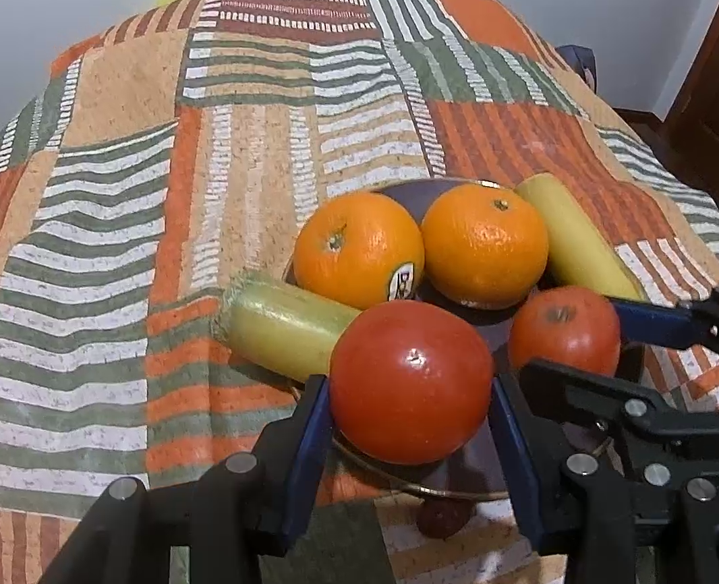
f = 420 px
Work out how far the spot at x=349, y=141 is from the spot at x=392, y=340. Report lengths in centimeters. About 24.2 centimeters apart.
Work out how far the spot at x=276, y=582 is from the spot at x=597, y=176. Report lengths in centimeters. About 37.4 centimeters apart.
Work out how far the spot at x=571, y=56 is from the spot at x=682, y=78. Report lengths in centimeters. About 95.4 centimeters apart.
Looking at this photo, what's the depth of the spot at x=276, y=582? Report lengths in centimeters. About 13.8 centimeters from the camera.
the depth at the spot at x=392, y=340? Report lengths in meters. I'd estimate 0.103 meters.
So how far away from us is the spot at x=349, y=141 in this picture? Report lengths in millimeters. The depth is 308 millimeters.
